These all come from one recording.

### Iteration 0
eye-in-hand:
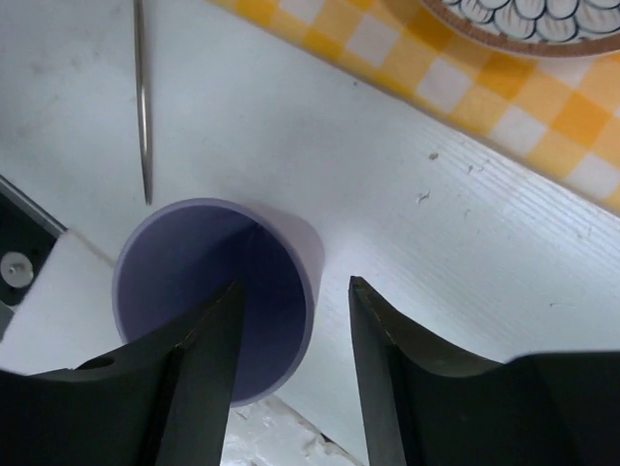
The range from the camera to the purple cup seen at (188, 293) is 21.2 cm.
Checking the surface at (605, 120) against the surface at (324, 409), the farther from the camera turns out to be the surface at (324, 409).
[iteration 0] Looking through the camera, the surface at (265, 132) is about 27.4 cm away.

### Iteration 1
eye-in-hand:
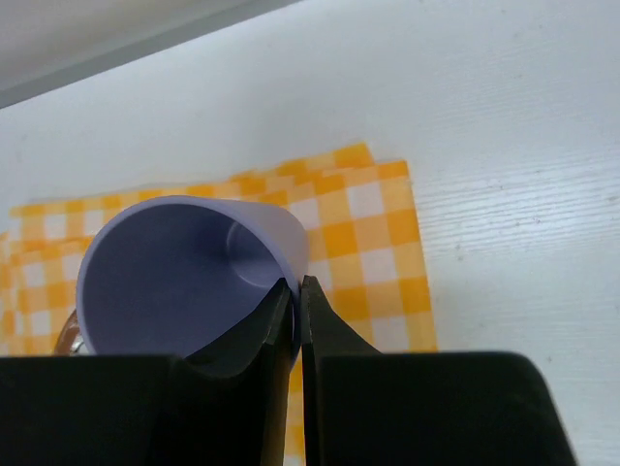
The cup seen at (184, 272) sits 18.9 cm from the camera.
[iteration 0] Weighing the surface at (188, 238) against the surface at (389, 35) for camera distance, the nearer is the surface at (188, 238).

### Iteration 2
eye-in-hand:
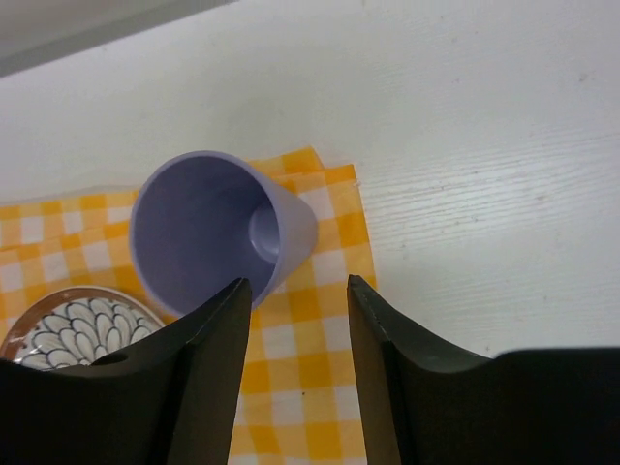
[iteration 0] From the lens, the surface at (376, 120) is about 26.1 cm away.
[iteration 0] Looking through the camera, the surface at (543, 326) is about 25.7 cm away.
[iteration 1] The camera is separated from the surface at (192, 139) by 36.6 cm.
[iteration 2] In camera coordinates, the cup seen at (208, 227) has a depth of 25.1 cm.
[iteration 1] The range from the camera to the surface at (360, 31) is 32.1 cm.
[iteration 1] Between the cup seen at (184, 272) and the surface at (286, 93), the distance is 21.1 cm.
